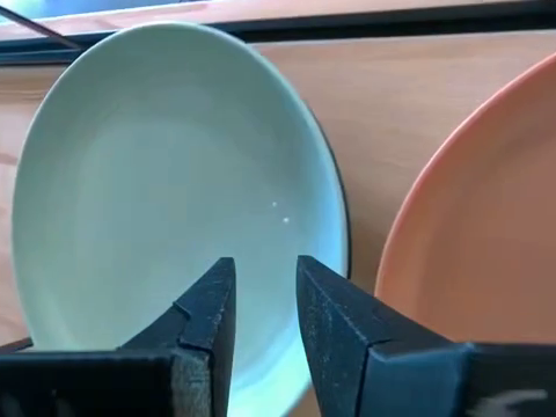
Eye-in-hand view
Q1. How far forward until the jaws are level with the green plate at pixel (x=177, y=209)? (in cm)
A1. Approx. 10.5 cm.

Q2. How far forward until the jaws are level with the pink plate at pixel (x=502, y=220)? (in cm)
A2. Approx. 2.5 cm.

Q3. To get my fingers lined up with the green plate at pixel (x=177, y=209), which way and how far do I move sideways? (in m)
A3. Probably 0.041 m left.

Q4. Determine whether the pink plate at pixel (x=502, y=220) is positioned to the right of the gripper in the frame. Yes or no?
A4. yes

